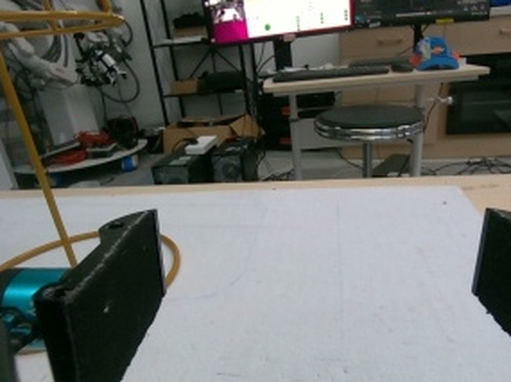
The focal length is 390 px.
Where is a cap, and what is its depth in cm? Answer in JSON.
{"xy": [434, 56], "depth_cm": 145.4}
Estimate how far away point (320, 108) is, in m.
2.681
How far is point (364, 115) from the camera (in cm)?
115.4
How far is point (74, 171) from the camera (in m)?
2.833
